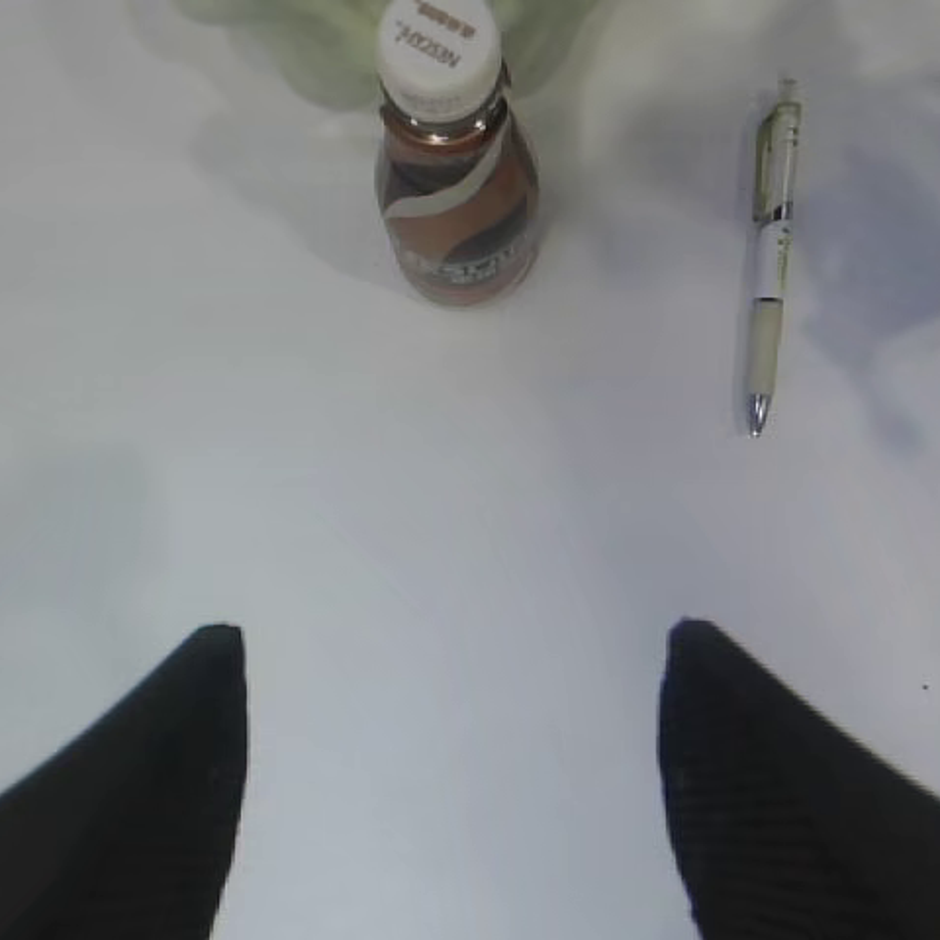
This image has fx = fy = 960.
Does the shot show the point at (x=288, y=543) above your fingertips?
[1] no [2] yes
[2] yes
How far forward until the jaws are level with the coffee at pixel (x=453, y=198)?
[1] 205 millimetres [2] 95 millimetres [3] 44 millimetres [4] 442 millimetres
[1] 205 millimetres
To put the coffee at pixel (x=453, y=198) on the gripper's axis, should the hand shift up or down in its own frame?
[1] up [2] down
[1] up
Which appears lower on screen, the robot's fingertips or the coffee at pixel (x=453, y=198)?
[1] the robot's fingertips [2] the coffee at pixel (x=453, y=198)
[1] the robot's fingertips
